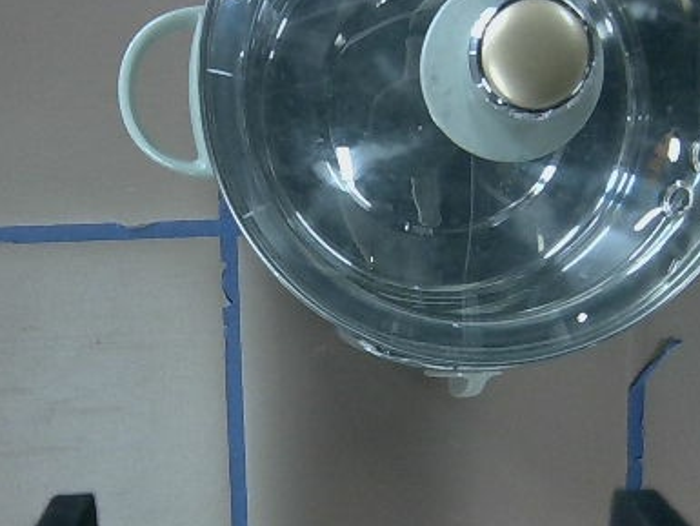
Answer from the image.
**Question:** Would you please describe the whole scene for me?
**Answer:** A round pot-like container with a clear lid, a gold-coloured knob and a pale green loop handle sits on a brownish-grey surface. Strips of blue tape mark lines on that surface. Dark gripper tips show at the two bottom corners of the view.

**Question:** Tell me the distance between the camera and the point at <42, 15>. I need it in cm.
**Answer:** It's roughly 47.5 centimeters from the lens.

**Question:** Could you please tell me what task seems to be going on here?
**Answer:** The gripper appears to be positioned near the lidded container, perhaps to handle it or its lid, but the exact task isn't clear.

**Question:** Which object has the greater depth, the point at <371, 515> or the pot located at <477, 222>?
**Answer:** The point at <371, 515>, I'd say.

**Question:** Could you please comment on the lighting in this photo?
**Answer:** The lighting is somewhat dim and cool, with bright reflections on the shiny surfaces.

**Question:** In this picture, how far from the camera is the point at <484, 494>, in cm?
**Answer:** Its depth is about 49.9 centimeters.

